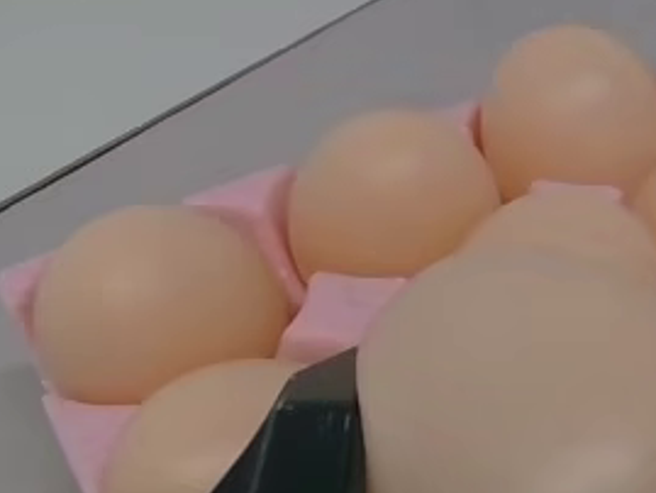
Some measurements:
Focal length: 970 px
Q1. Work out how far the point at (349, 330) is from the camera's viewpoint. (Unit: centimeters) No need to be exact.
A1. 15 centimeters

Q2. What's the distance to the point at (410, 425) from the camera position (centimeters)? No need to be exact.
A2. 7 centimeters

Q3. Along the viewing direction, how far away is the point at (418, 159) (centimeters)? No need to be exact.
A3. 16 centimeters

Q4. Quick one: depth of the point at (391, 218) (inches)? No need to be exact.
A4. 6 inches

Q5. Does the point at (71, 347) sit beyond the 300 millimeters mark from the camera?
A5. no

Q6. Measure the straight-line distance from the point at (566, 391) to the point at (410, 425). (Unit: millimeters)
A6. 12 millimeters

